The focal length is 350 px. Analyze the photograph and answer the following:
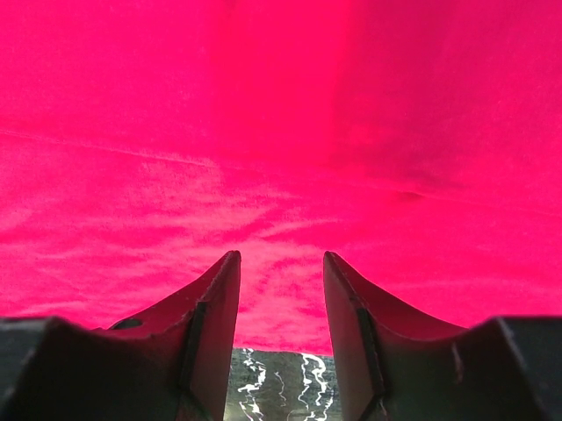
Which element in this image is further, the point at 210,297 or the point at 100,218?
the point at 100,218

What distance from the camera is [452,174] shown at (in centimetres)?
16.6

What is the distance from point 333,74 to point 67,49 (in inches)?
4.86

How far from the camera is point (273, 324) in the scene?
9.99 inches

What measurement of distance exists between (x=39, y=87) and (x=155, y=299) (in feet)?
0.51

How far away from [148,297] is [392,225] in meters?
0.18

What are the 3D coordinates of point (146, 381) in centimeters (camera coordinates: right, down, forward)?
(-2.2, 2.7, 5.5)

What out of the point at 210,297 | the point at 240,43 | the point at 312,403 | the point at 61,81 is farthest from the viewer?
the point at 312,403

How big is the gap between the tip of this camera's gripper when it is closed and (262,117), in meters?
0.07

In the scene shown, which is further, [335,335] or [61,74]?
[61,74]

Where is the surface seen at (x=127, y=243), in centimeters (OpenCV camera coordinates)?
(-10.3, 1.9, 22.6)

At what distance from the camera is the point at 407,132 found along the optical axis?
0.16 metres

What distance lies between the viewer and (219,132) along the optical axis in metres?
0.17

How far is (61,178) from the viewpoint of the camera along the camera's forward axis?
202 millimetres

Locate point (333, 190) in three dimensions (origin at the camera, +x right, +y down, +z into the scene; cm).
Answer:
(2.6, -1.2, 18.2)

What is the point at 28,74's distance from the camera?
0.17m

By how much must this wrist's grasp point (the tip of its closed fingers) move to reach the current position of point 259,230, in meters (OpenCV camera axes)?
(-0.013, -0.010, 0.055)

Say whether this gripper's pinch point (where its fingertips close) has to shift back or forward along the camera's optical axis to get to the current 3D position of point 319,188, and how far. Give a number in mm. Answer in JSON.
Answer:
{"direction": "forward", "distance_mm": 33}

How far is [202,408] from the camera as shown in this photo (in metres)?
0.08

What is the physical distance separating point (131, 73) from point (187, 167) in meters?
0.05

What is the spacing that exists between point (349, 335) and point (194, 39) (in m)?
0.13

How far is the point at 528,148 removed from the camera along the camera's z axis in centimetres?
15.4

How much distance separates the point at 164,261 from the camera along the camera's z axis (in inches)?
9.07

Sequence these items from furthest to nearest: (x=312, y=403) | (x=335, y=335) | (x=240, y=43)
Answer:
1. (x=312, y=403)
2. (x=240, y=43)
3. (x=335, y=335)

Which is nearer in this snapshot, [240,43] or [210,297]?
[210,297]

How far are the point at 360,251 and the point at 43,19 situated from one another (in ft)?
0.64

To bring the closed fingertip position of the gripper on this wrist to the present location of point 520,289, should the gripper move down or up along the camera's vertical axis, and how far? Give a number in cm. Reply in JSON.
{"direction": "down", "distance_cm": 2.5}
